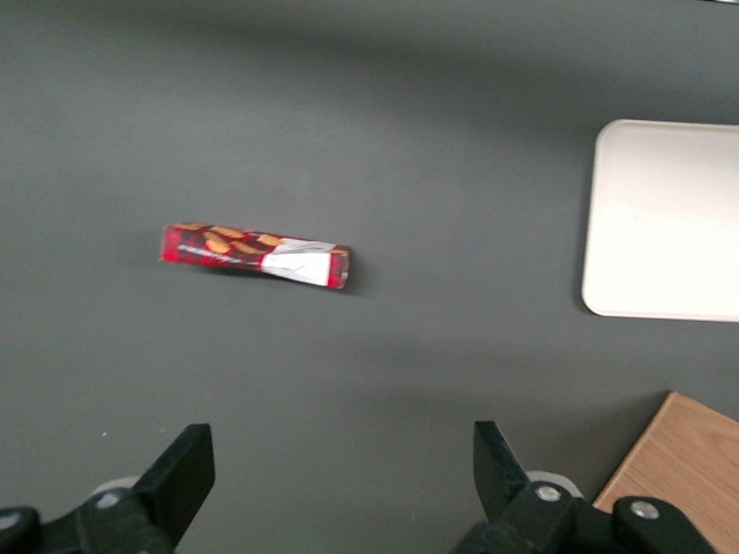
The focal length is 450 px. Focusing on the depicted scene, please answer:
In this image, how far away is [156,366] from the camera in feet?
2.08

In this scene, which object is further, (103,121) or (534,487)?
(103,121)

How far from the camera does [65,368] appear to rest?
24.86 inches

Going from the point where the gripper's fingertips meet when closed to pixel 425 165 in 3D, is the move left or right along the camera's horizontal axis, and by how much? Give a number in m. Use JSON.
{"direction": "right", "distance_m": 0.083}

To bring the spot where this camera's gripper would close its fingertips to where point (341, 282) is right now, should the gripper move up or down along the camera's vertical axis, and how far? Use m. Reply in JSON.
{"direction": "up", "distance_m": 0.053}

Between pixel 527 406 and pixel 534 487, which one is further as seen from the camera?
pixel 527 406

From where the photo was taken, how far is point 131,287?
0.62 m

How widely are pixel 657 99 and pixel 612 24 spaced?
0.12 metres

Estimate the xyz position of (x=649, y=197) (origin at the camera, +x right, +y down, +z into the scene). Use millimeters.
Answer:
(380, -117, 612)

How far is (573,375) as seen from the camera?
0.64 meters

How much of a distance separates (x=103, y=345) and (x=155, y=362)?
0.249 ft

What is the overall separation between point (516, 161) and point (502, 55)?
13.7cm

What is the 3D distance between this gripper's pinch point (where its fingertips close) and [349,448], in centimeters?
52.5

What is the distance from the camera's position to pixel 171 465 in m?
0.12

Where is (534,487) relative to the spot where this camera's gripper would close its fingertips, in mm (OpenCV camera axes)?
(51, -3, -56)

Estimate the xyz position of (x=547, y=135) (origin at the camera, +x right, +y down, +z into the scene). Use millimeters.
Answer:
(235, -199, 601)

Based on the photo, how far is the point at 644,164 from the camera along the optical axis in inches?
23.87

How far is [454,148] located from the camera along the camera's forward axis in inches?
23.67

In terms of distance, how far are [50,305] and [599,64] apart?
0.82 metres

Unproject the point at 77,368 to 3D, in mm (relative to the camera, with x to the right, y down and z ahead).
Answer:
(-419, 122, 632)

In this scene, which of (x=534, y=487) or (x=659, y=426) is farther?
(x=659, y=426)

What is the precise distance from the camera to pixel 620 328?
63.6cm

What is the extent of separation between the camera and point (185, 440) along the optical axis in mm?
134

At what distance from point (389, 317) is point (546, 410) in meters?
0.27

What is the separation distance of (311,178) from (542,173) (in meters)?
0.31
